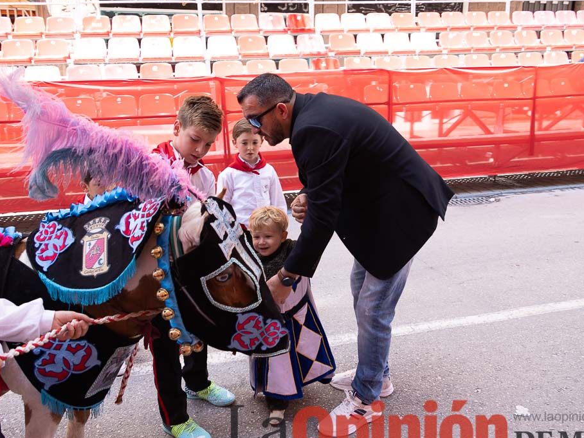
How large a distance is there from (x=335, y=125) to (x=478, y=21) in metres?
13.8

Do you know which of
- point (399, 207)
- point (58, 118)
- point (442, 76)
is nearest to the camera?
point (58, 118)

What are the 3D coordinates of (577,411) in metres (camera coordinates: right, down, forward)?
(1.51, 1.01, 2.62)

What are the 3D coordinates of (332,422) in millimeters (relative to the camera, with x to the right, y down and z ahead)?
(212, 1070, 2615)

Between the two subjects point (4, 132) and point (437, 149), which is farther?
point (437, 149)

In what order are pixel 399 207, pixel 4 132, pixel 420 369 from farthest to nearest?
pixel 4 132 > pixel 420 369 > pixel 399 207

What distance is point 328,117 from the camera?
214 cm

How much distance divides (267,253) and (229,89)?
4.44 meters

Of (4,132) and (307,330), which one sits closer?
(307,330)

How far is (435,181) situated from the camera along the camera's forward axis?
2.49 metres

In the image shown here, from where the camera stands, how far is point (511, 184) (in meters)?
7.60

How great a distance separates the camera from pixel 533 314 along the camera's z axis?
12.0 ft

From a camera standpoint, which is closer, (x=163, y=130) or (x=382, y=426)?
(x=382, y=426)

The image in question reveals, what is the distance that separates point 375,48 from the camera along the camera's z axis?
1201cm

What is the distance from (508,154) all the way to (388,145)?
602 cm

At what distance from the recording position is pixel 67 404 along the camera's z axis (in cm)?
186

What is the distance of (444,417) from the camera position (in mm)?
2665

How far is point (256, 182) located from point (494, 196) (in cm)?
470

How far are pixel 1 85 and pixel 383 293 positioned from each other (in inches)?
72.6

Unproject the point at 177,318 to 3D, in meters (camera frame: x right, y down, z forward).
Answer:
(-0.38, 0.33, 1.67)

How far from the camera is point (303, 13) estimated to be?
14194mm

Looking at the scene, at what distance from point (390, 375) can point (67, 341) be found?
1.99 meters

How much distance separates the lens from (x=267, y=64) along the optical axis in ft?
32.0
